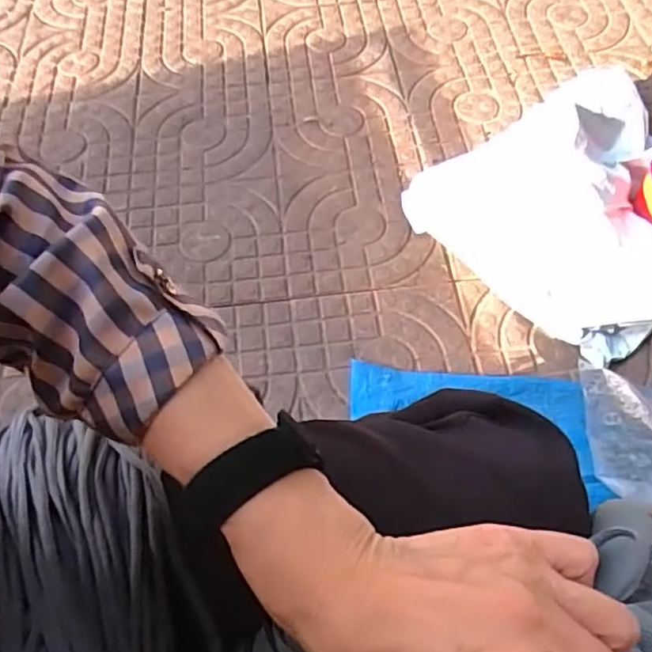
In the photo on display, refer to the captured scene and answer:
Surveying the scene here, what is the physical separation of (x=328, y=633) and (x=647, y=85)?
50.43 inches

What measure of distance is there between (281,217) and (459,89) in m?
0.452

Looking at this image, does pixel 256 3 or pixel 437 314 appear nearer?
pixel 437 314

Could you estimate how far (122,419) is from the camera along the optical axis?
0.822ft

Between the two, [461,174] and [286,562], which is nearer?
[286,562]

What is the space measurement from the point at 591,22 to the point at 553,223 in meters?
0.619

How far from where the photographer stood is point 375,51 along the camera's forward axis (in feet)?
4.178

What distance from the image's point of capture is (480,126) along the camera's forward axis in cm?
114.2

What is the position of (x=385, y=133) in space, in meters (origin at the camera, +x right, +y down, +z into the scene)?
(0.107, -0.344, 1.133)

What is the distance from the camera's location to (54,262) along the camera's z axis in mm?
244

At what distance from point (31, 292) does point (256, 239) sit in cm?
78.3

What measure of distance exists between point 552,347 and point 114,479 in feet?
2.296

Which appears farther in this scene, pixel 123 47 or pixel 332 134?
pixel 123 47

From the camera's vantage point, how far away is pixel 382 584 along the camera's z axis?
0.229 m

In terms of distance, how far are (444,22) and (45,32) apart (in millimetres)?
875

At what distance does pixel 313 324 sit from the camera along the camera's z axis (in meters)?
0.925

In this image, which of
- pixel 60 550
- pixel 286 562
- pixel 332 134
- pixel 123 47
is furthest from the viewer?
pixel 123 47

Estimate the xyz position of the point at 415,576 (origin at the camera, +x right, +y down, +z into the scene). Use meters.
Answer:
(0.033, 0.092, 0.231)

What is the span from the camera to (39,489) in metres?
0.350

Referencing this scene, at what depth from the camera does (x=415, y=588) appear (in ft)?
0.741

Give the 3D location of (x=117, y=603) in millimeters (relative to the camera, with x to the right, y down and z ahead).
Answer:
(-107, 142, 322)

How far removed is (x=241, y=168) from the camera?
1.105 m

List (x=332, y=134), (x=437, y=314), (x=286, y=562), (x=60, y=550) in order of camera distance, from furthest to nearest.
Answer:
(x=332, y=134) → (x=437, y=314) → (x=60, y=550) → (x=286, y=562)
